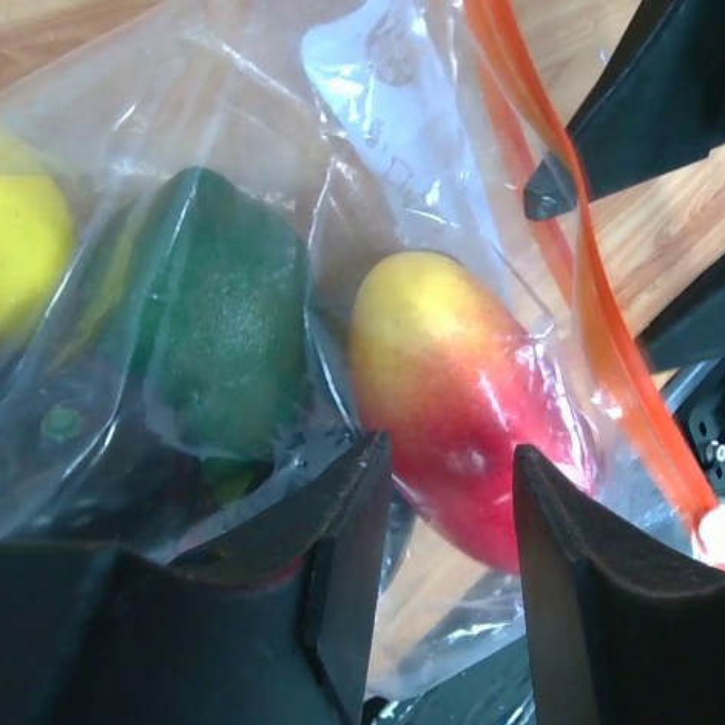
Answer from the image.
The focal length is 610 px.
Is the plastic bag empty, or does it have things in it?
It has things in it
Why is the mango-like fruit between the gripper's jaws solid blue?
It isn't blue; it is yellow at one end and red at the other.
The bag at (383,124), left of the hand or right of it?
left
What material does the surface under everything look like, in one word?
Wood
